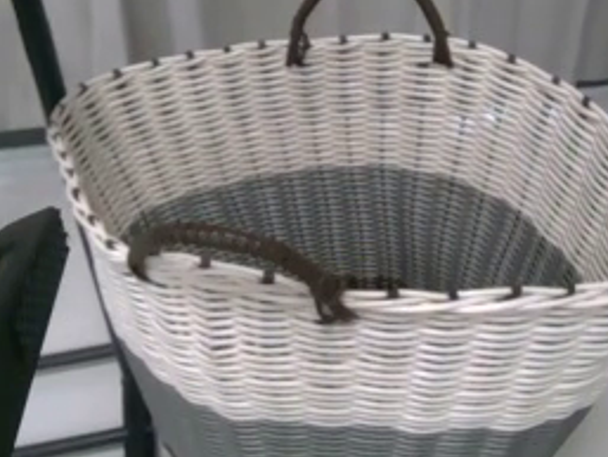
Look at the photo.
### What distance separates the spot at pixel (547, 46) from the spot at pixel (1, 50)? (Unit: centimeters) Return JSON.
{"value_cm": 100.7}

### depth check: the spot at pixel (547, 46) vs the spot at pixel (566, 103), which is farther
Return JSON.
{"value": "spot at pixel (547, 46)"}

### What's the distance to the spot at pixel (188, 413) from the camera position? (Unit: centimeters) Return JSON.
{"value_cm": 59.3}

